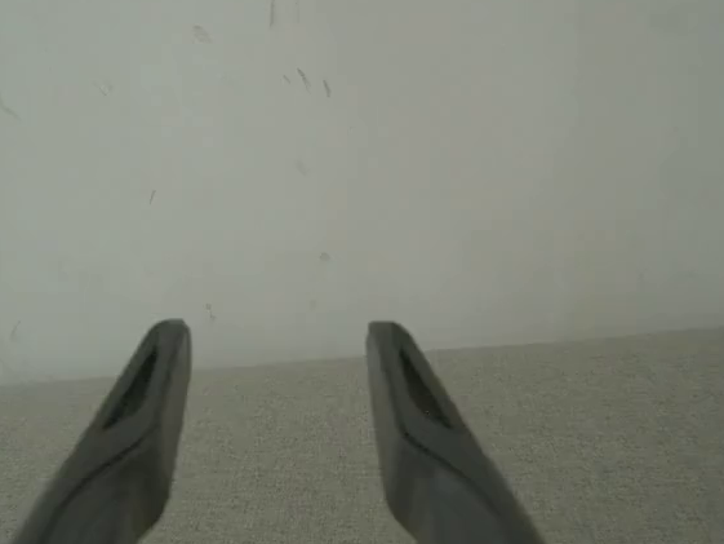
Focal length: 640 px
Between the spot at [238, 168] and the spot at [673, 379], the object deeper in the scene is the spot at [238, 168].
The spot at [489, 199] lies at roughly 56 centimeters from the camera.
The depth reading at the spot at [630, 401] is 40 centimeters.
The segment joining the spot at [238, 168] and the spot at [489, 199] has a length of 22 centimeters.
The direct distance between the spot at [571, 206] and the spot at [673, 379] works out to 19 centimeters.
